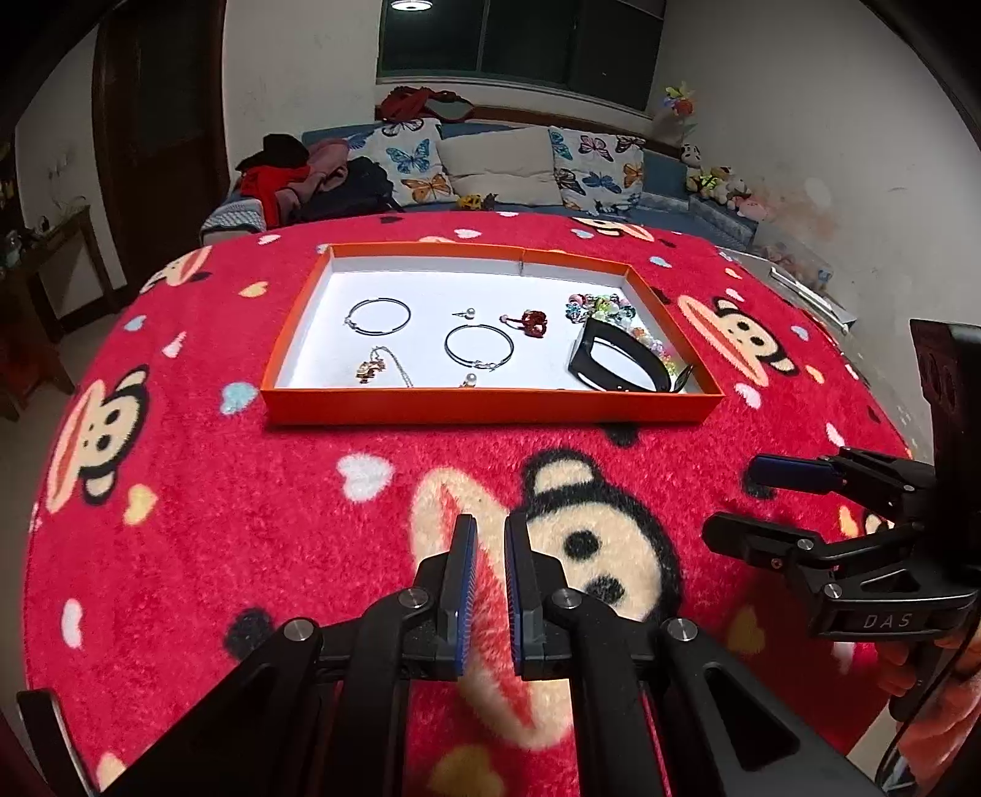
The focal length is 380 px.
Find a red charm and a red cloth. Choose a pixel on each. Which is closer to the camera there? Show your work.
Red charm: pixel (533, 322), depth ≈ 28.0 cm
Red cloth: pixel (226, 526), depth ≈ 16.0 cm
Depths: 16.0 < 28.0
Answer: red cloth
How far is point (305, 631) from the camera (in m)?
0.066
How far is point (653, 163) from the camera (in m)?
1.671
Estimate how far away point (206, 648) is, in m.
0.117
